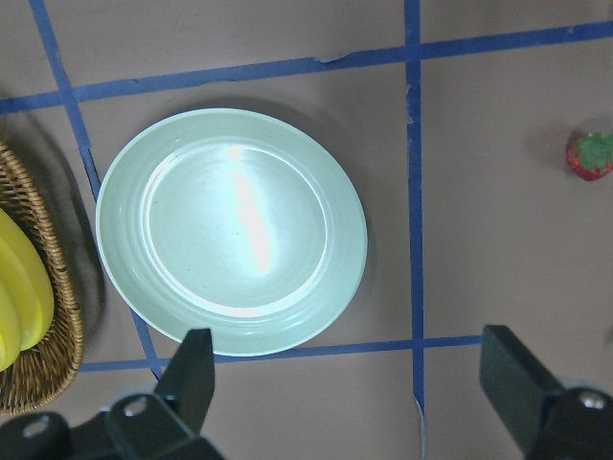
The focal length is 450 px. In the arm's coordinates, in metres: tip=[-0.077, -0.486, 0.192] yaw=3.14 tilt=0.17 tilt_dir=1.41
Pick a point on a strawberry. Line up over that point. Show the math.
Strawberry: at (588, 153)
Going straight down, the gripper lands at: (341, 196)
Offset right in the image ≈ 0.161 m
Offset up in the image ≈ 0.029 m
Image right, in the arm's axes = (cos(yaw), sin(yaw)) = (cos(3.14), sin(3.14)) = (-1.000, 0.002)
Image up, in the arm's axes = (-sin(yaw), cos(yaw)) = (-0.002, -1.000)
Move = offset right × image right + offset up × image up = 0.161 × (-1.000, 0.002) + 0.029 × (-0.002, -1.000) = (-0.161, -0.029) m
Target = tip + move = (-0.077, -0.486) + (-0.161, -0.029) = (-0.238, -0.515) m
Distance to move = √((-0.161)² + (-0.029)²) = 0.164 m
Already lined up (within 0.02 m)? 0.164 ≥ 0.02, so no
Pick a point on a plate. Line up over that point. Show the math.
Plate: at (231, 225)
Going straight down, the gripper lands at: (341, 196)
Offset right in the image ≈ -0.084 m
Offset up in the image ≈ -0.027 m
Image right, in the arm's axes = (cos(yaw), sin(yaw)) = (cos(3.14), sin(3.14)) = (-1.000, 0.002)
Image up, in the arm's axes = (-sin(yaw), cos(yaw)) = (-0.002, -1.000)
Move = offset right × image right + offset up × image up = -0.084 × (-1.000, 0.002) + (-0.027) × (-0.002, -1.000) = (0.084, 0.027) m
Target = tip + move = (-0.077, -0.486) + (0.084, 0.027) = (0.007, -0.459) m
Distance to move = √(0.084² + 0.027²) = 0.088 m
Already lined up (within 0.02 m)? 0.088 ≥ 0.02, so no
